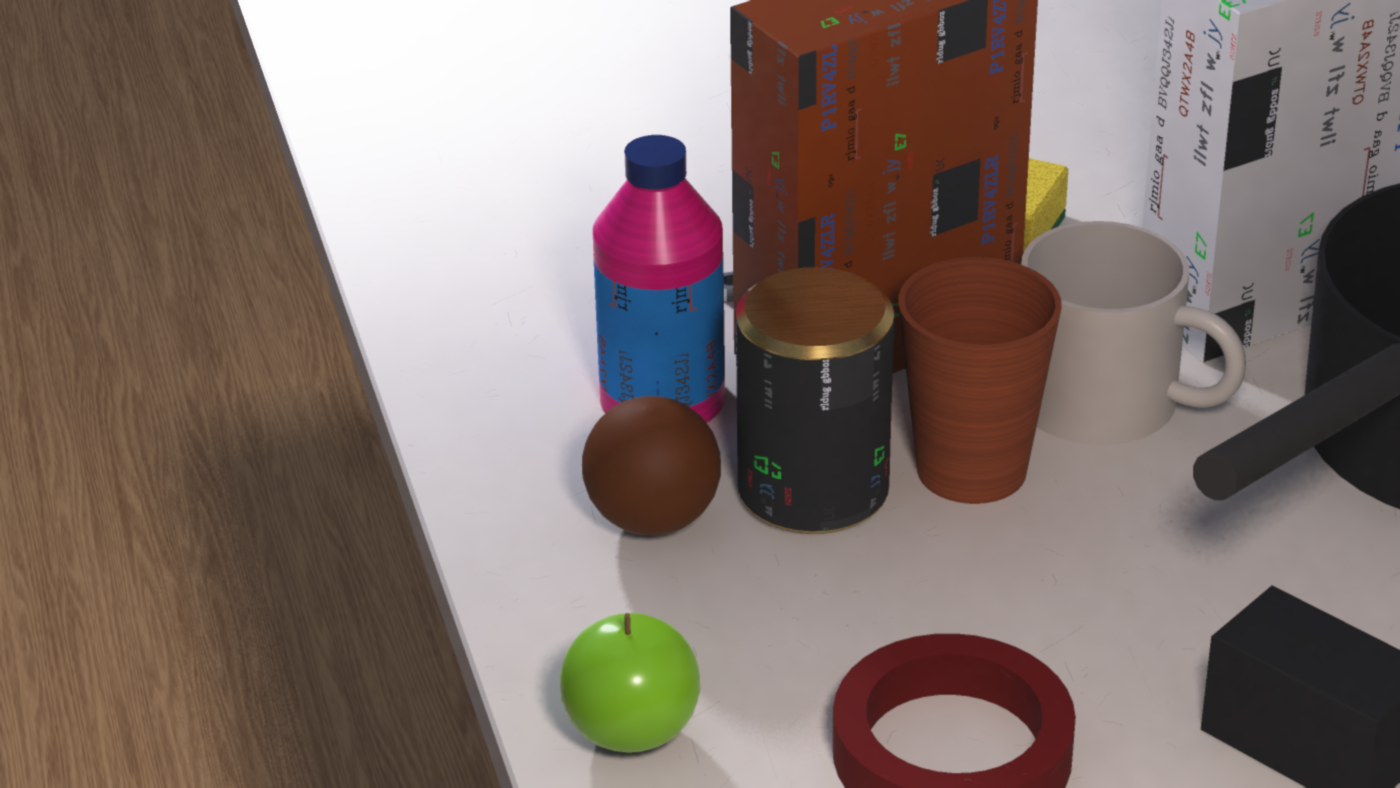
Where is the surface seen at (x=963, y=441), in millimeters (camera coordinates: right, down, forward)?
(126, 23, 1376)

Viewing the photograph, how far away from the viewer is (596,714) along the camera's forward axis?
1.23 meters

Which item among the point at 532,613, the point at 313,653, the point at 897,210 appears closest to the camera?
the point at 532,613

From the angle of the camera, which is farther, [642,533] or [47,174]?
[47,174]

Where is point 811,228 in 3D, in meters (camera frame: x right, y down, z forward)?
(0.054, -0.081, 1.407)

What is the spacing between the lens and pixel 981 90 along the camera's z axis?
1.42 meters

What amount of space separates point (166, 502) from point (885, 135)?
1.38 m

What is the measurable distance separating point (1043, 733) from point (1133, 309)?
0.25 metres

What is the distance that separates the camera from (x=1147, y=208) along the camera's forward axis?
1.50 m

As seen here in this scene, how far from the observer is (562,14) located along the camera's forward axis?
1813 millimetres

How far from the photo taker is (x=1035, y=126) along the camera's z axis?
1.69m

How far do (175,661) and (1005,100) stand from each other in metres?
1.24

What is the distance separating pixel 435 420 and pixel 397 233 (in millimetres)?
180

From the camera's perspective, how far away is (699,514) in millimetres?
1370

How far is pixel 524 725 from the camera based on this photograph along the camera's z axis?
1279 mm

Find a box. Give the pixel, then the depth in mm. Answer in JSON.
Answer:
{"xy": [878, 136], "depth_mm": 1400}

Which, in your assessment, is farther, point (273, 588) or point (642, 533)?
point (273, 588)

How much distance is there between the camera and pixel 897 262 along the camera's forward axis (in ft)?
4.76
